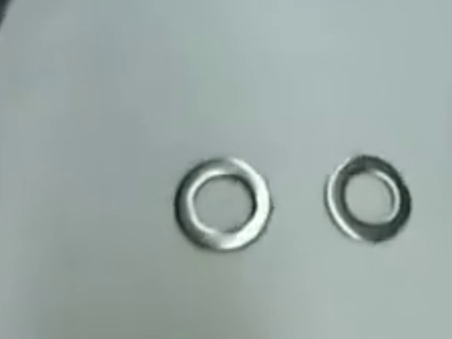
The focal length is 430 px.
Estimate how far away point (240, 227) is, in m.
0.156
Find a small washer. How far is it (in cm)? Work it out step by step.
Pixel: (354, 167)
Endpoints: (336, 168), (399, 231)
Size in pixels = sqrt((399 - 336)^2 + (231 - 168)^2) = 89 px
Physical size ≈ 3.5 cm
Depth = focal length * physical size / size in pixels = 430 * 3.5 / 89 = 16.9 cm
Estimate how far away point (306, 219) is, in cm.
15.7
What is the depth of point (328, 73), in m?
0.177
